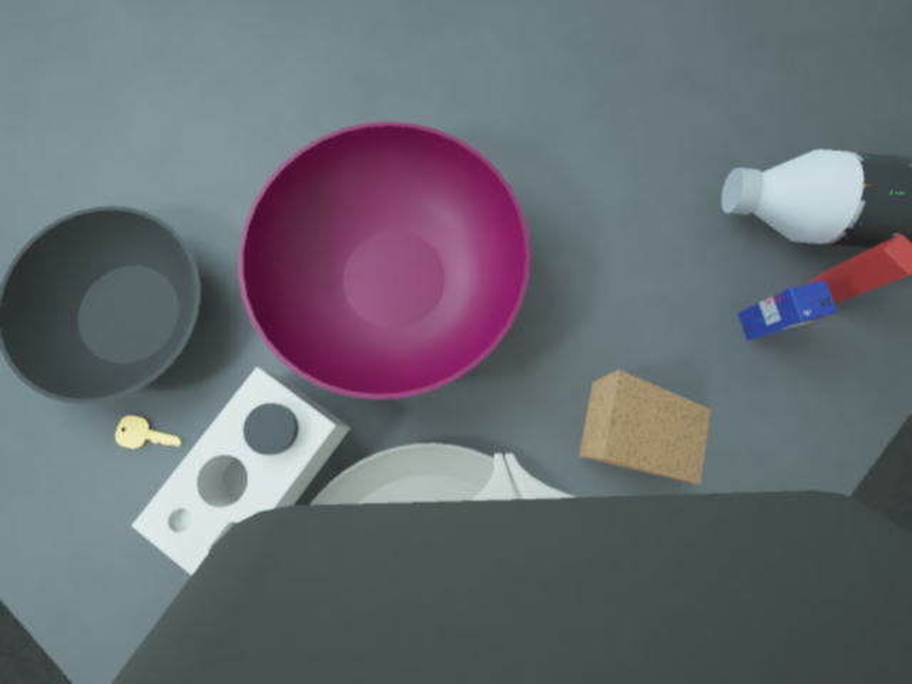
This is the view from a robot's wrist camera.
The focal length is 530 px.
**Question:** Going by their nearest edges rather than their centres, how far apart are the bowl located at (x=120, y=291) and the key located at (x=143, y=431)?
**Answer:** 0.023 metres.

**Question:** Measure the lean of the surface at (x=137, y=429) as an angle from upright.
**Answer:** 90 degrees.

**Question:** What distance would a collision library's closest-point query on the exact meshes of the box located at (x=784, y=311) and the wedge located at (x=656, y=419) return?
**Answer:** 0.057 metres.

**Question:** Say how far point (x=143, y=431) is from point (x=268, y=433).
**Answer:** 0.116 metres.

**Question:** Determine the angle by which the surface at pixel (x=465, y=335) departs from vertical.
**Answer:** 49 degrees.

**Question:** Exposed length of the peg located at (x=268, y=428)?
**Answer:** 0.008 metres.

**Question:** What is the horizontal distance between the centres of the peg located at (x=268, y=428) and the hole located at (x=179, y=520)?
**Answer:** 0.075 metres.

